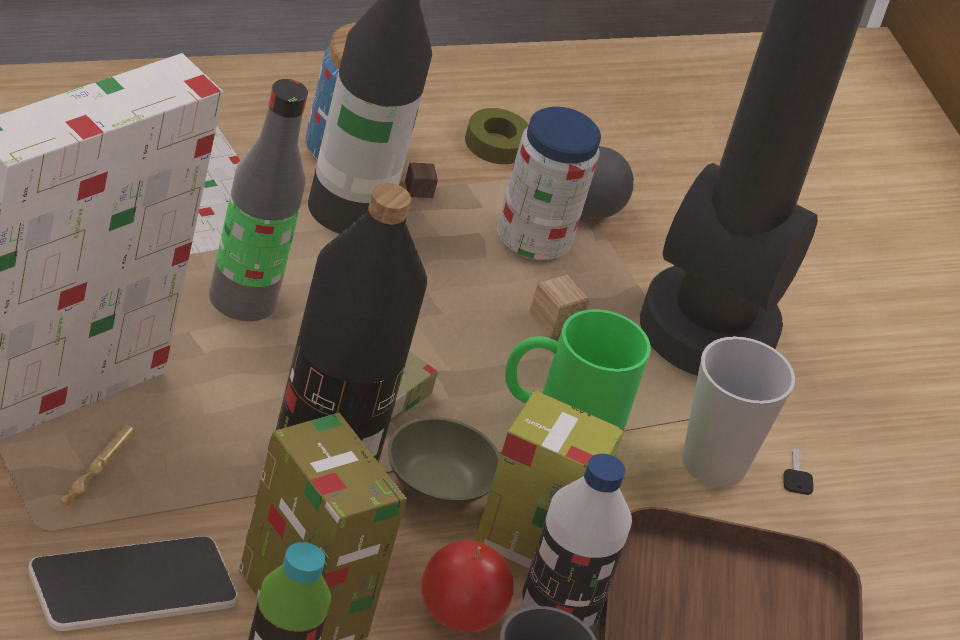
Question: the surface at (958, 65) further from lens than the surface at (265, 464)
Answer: Yes

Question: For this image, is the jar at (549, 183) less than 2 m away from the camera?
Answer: No

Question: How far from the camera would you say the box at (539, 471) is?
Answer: About 2.69 m.

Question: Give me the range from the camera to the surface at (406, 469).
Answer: It's 2.80 m away.

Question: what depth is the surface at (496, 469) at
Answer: I'd say 2.71 m.

